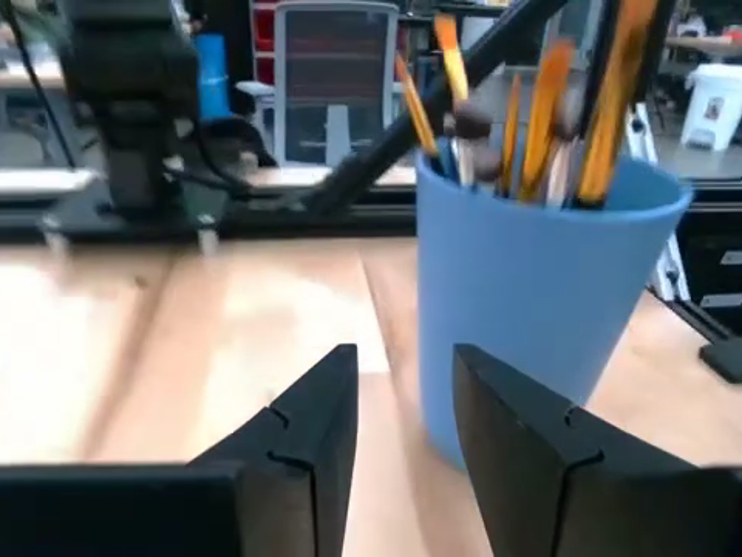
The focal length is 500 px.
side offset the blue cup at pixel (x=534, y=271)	Right: 3.8 centimeters.
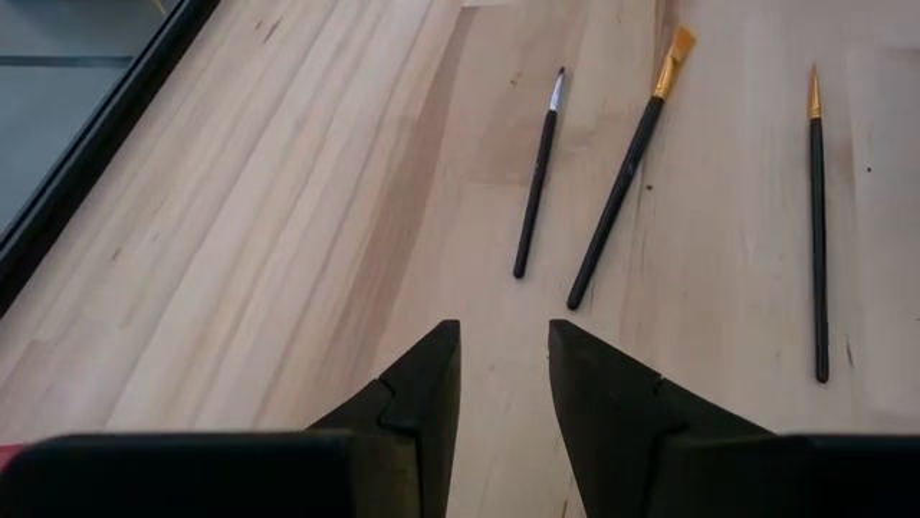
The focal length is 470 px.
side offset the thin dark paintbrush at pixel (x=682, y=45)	Right: 11.7 centimeters.
